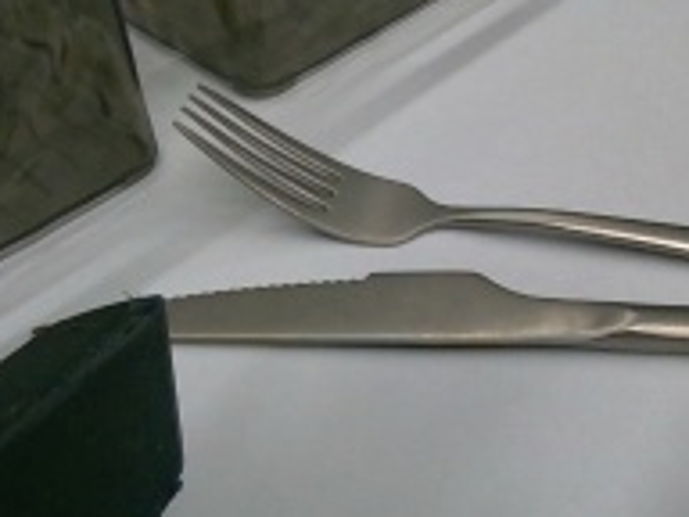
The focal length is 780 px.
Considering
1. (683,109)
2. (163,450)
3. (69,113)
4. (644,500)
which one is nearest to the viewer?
(163,450)

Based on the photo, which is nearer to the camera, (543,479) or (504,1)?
(543,479)

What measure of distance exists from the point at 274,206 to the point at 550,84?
9.7cm

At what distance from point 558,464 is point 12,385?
106mm

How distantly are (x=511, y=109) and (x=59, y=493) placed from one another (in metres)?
0.181

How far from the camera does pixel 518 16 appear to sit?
0.261 m

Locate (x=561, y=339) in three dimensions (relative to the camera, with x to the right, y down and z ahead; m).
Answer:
(0.048, 0.018, 0.166)

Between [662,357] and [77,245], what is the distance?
139mm

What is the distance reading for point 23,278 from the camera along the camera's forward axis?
19.4 centimetres

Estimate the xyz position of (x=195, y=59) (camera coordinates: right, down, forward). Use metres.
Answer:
(-0.043, -0.059, 0.245)

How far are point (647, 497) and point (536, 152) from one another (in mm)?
104

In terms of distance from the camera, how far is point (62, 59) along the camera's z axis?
0.599ft

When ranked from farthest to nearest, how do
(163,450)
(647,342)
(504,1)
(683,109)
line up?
(504,1) > (683,109) > (647,342) > (163,450)

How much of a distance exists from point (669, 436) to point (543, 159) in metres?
0.088

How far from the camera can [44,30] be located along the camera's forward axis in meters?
0.176

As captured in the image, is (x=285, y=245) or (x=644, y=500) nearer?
(x=644, y=500)

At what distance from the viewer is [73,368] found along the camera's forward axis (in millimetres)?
77

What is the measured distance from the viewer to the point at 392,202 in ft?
0.658

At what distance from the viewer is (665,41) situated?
0.248m

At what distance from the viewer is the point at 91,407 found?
7.9 cm

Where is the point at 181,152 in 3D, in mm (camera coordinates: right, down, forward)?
(-42, -28, 221)

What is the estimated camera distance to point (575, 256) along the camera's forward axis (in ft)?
0.609
